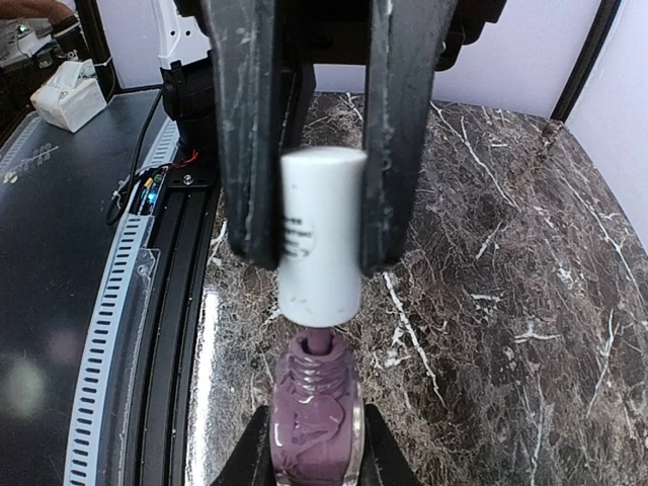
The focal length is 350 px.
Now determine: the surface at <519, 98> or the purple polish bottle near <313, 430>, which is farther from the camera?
the surface at <519, 98>

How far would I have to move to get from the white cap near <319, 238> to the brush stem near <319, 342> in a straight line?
0.024 metres

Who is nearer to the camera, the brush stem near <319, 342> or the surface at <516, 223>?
the brush stem near <319, 342>

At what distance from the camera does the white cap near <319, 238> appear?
0.055 metres

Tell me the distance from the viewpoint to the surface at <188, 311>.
0.341 metres

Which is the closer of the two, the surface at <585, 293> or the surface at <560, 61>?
the surface at <585, 293>

